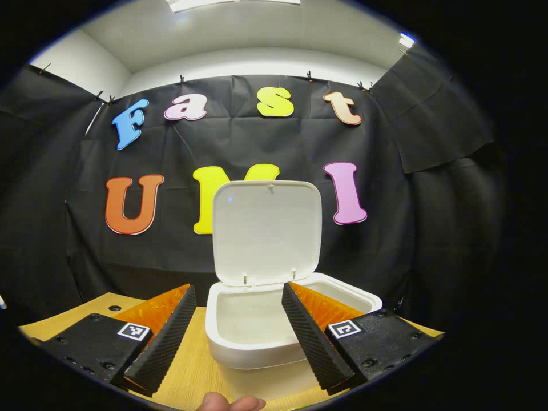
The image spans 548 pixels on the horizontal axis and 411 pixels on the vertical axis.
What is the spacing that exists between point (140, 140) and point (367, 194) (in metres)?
1.07

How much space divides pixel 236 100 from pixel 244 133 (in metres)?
0.23

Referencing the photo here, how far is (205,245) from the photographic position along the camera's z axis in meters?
0.60

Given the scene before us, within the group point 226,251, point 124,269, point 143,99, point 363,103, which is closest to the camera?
point 226,251

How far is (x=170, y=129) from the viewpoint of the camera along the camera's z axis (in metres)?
0.66

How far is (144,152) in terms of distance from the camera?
0.62m

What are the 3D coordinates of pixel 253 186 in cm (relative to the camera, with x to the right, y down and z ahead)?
(-3.1, -3.2, 27.4)

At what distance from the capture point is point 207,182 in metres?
0.66

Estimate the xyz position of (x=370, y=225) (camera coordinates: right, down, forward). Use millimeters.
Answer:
(439, 98, 740)

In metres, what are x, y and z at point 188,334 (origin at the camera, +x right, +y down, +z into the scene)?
(-0.219, 0.420, 0.349)

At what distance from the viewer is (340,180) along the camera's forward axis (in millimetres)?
730

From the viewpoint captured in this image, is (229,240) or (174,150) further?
(174,150)

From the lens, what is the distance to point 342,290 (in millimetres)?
222

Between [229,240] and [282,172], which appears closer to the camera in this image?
[229,240]

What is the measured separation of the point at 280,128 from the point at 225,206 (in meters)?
0.65

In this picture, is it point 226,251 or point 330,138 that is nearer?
point 226,251

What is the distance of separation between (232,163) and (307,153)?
0.32 meters

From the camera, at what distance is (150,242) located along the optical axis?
0.55 metres

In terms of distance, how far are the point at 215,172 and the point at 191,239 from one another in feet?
1.01

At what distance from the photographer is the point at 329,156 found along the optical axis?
75.6 centimetres

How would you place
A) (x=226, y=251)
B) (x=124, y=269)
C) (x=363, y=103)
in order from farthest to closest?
(x=363, y=103) → (x=124, y=269) → (x=226, y=251)

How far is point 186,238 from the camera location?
59.0 centimetres

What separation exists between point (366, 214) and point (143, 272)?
952 mm
